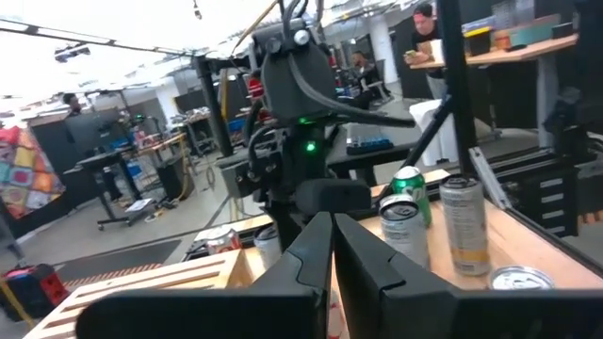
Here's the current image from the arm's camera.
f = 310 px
What is the length of the silver-topped can near column 462, row 191 at its widest or tallest, whichever is longer? 161 mm
In three-dimensional space, how far apart are the red can near column 222, row 241 and the silver-topped can near column 462, row 191? 431 mm
